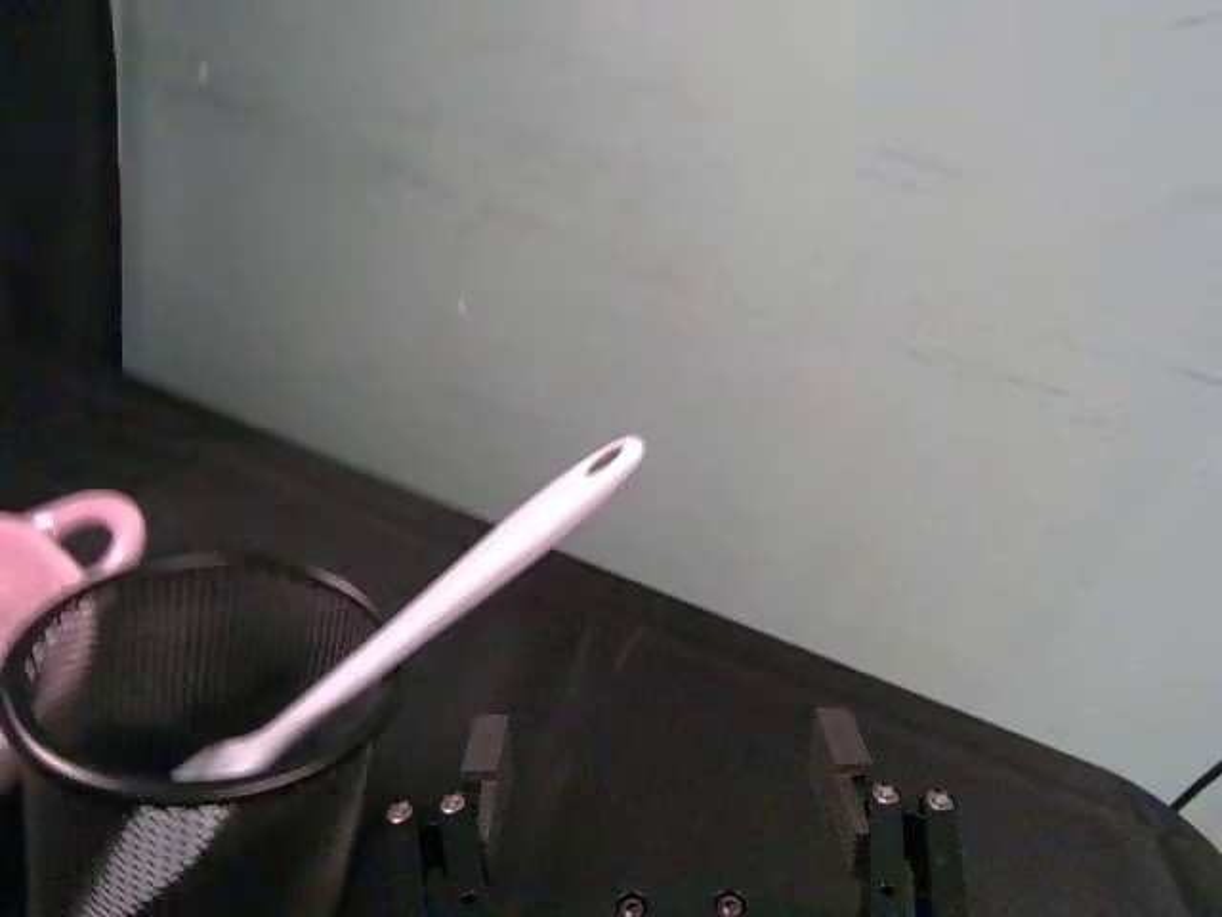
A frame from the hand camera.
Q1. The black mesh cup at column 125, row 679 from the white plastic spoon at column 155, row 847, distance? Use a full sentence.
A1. The Euclidean distance from the black mesh cup at column 125, row 679 to the white plastic spoon at column 155, row 847 measures 7.1cm.

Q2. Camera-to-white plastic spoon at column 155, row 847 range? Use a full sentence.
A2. The photo places the white plastic spoon at column 155, row 847 at a depth of 16.0cm.

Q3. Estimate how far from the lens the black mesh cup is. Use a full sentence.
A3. The camera sees the black mesh cup at a depth of 21.4cm.

